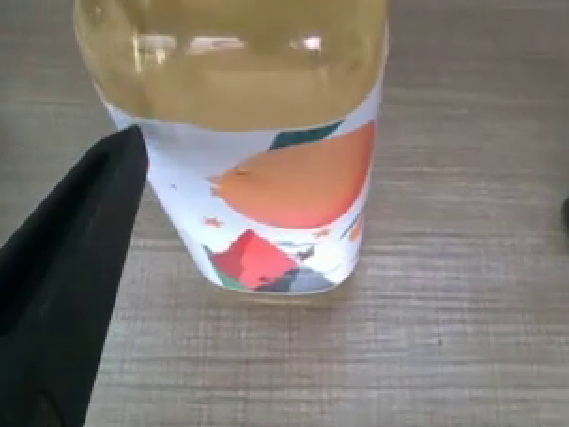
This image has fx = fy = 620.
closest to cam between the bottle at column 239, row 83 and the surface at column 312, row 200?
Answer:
I'd say the bottle at column 239, row 83.
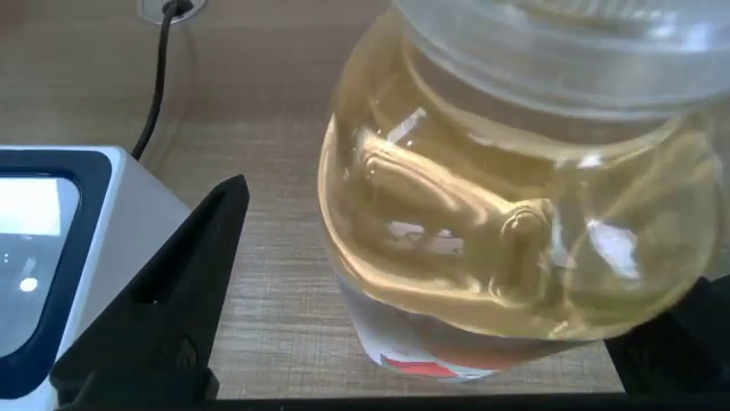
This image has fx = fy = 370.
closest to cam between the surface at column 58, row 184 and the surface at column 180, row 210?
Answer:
I'd say the surface at column 58, row 184.
